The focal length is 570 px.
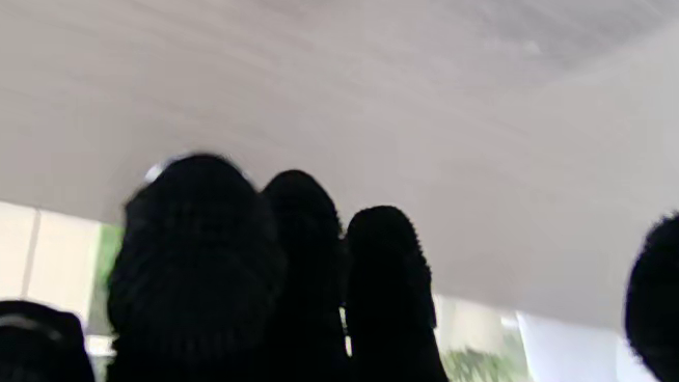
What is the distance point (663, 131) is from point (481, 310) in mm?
364

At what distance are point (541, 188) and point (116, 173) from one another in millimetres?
200

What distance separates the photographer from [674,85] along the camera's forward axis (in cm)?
19.2

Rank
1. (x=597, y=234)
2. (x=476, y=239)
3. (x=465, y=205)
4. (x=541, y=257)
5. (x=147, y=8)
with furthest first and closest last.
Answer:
(x=541, y=257) → (x=476, y=239) → (x=597, y=234) → (x=465, y=205) → (x=147, y=8)

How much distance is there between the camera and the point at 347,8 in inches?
6.32

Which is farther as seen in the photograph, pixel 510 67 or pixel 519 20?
pixel 510 67

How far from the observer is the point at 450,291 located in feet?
1.628

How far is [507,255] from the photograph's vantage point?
1.248 feet

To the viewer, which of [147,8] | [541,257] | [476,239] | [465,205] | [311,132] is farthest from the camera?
[541,257]

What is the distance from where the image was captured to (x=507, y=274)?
1.405 ft

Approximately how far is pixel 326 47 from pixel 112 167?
0.478 ft

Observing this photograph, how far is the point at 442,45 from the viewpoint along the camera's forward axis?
175 millimetres

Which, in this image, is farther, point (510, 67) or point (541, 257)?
point (541, 257)

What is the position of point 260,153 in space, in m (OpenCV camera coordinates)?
(-0.035, -0.016, 0.248)

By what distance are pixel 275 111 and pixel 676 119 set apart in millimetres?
134

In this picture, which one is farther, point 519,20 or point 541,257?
point 541,257

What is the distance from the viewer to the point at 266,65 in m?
0.186

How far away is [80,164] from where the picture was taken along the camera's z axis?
0.266 metres

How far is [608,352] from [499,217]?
0.457 m

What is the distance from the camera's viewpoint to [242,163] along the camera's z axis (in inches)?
10.18

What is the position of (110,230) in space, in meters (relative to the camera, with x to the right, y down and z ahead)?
(-0.156, 0.026, 0.368)

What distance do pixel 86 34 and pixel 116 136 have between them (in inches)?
2.84

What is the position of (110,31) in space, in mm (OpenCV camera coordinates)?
(-70, -48, 169)
